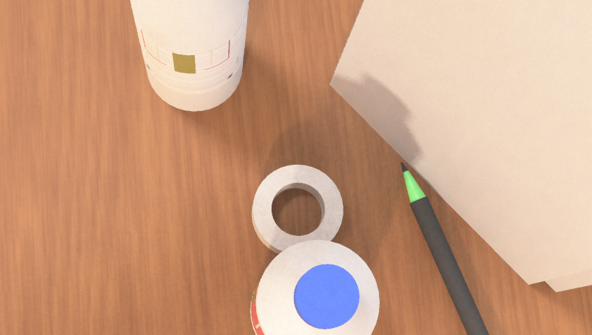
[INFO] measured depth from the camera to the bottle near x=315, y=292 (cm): 45.5
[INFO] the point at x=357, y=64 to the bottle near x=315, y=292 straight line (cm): 15.1
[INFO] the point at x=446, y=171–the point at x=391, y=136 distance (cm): 4.7
